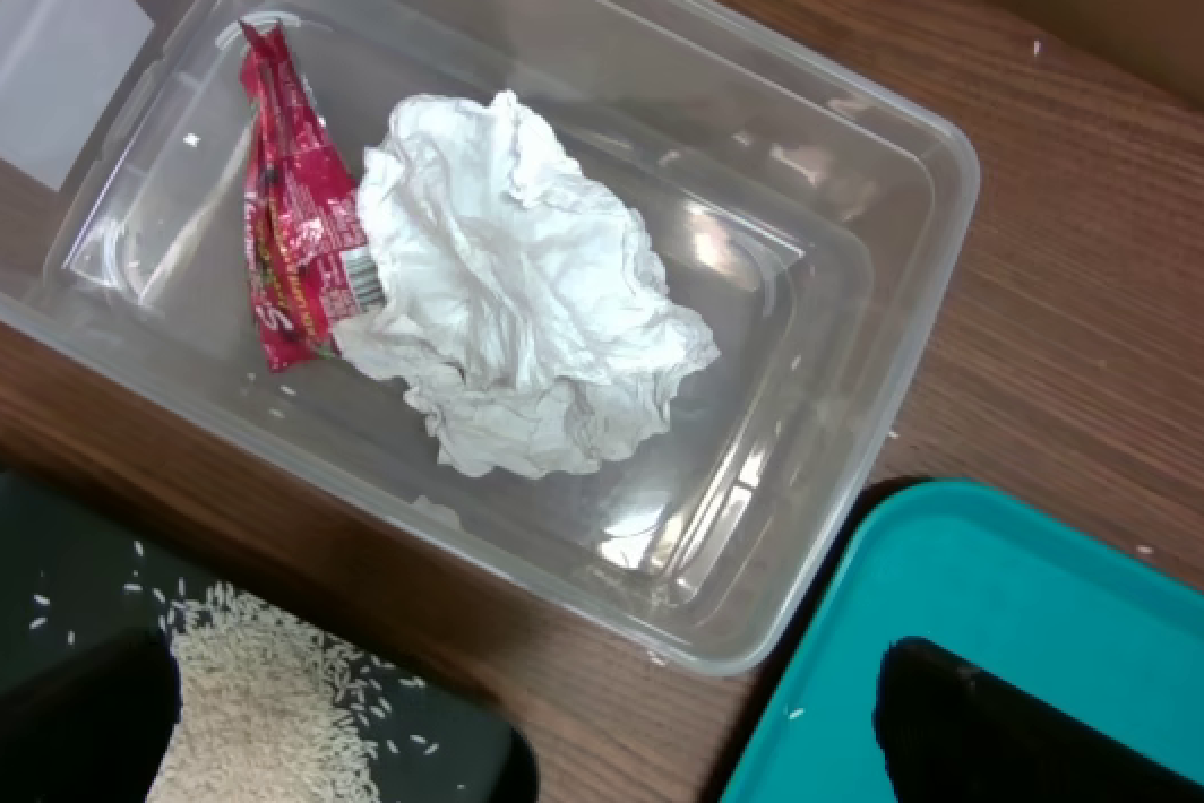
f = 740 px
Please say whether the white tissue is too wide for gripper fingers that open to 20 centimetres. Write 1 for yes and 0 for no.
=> 0
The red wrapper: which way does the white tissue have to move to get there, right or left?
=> left
